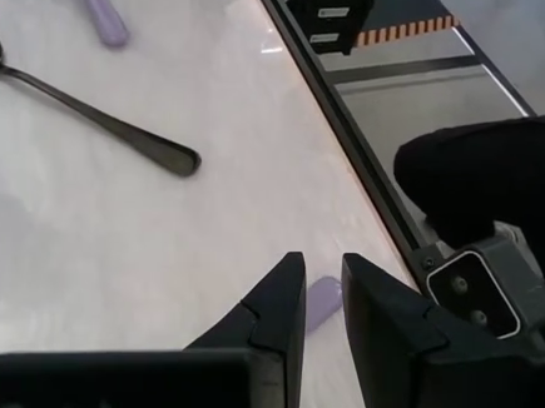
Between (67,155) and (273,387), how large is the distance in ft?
0.725

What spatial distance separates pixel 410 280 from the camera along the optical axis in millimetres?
236

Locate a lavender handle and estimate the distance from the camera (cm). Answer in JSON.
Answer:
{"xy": [323, 303], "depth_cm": 20.9}

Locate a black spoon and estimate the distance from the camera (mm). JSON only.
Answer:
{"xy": [19, 79], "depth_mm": 248}

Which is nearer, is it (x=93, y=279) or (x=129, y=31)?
(x=93, y=279)

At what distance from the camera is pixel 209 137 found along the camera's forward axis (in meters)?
0.258

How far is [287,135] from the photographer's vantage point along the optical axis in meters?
0.273

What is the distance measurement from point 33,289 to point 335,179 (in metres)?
0.177

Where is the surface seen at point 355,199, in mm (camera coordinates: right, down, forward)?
(53, -3, 258)

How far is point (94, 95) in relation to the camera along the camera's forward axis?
10.06 inches

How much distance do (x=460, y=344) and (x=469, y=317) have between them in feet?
0.557

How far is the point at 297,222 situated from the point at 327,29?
39.2 centimetres

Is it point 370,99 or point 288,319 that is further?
point 370,99

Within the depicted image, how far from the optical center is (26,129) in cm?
23.3

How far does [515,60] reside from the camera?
1.813 metres

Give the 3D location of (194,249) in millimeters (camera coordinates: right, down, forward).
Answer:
(-41, 24, 218)

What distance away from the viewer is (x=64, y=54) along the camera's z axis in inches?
10.52

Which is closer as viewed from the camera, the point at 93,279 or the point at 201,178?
the point at 93,279

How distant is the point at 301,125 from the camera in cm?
28.0
